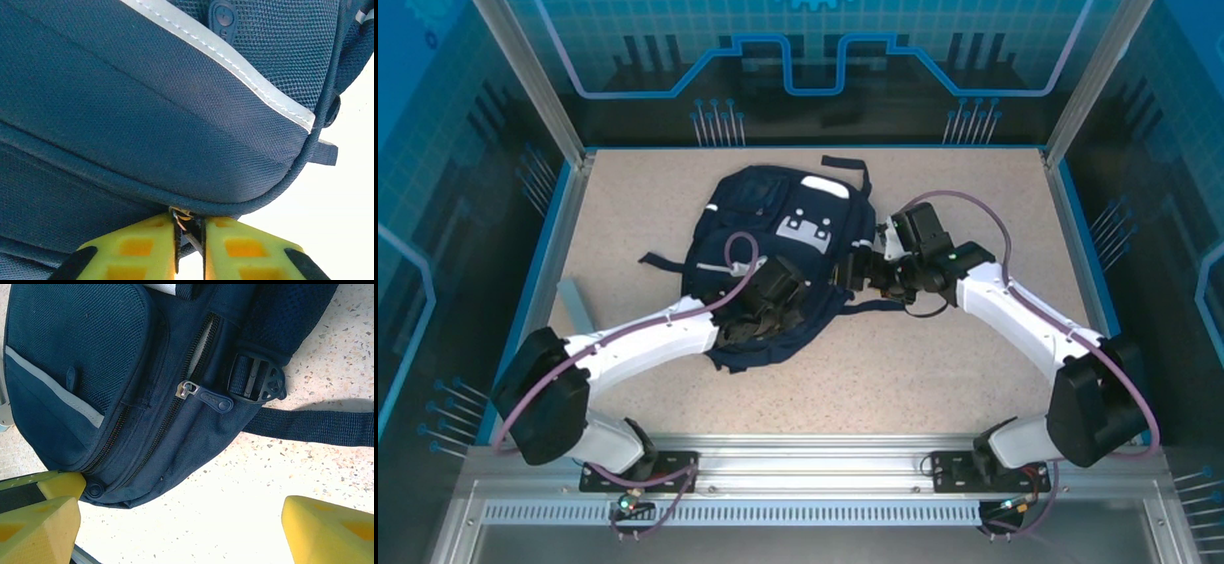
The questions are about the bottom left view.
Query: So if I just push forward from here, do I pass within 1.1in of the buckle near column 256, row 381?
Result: No.
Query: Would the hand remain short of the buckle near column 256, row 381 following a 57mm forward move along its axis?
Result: Yes.
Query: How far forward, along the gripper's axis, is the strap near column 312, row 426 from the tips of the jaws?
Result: About 9.3cm, forward only.
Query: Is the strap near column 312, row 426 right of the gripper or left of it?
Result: right
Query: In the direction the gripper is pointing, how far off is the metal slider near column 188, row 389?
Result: Looks like 8.5cm.
